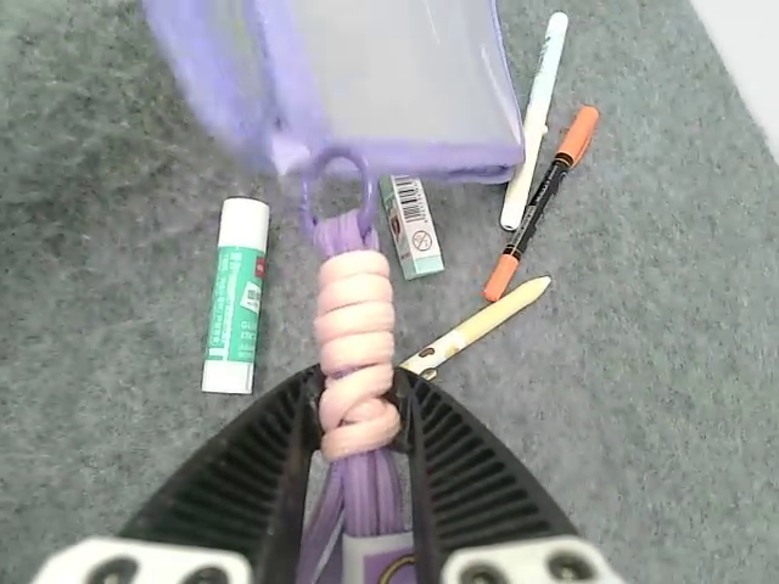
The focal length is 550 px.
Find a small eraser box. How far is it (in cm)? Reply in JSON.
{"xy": [413, 228], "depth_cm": 26.2}
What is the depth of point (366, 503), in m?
0.109
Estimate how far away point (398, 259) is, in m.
0.274
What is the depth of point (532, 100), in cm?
32.3
